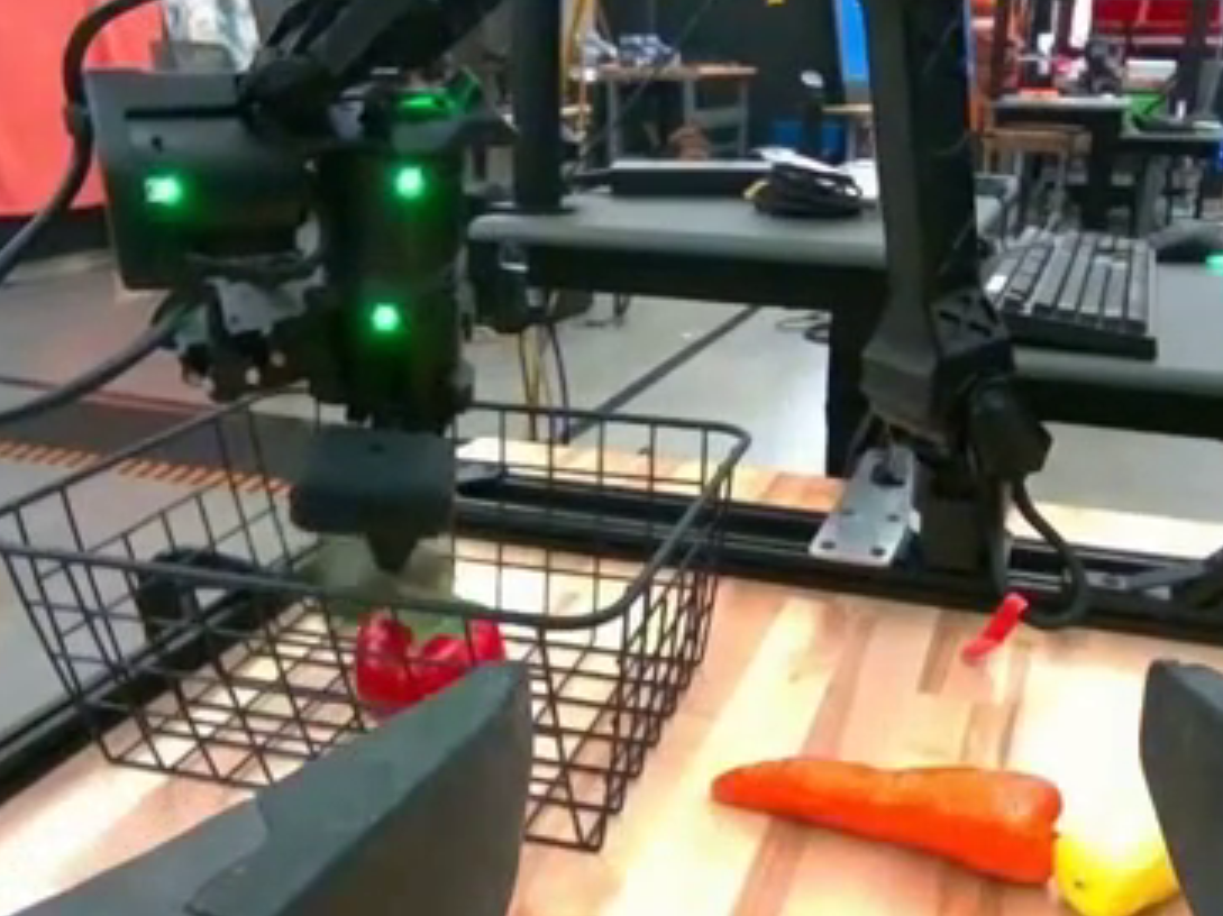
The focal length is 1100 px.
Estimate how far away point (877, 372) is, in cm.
59.6
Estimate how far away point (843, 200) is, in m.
1.063
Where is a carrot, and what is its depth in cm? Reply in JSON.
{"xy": [971, 813], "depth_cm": 42.5}
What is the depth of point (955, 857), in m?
0.432
